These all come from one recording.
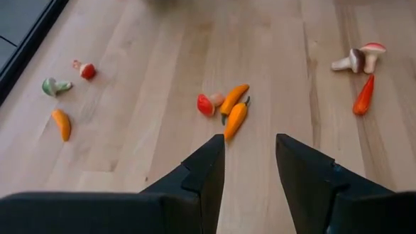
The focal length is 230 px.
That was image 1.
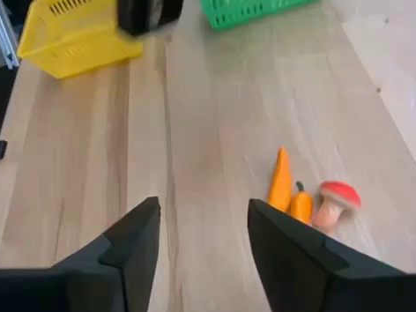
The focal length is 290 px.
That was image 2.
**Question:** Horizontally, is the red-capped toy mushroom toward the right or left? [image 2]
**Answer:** Right.

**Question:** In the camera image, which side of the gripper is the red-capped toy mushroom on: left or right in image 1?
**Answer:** Left.

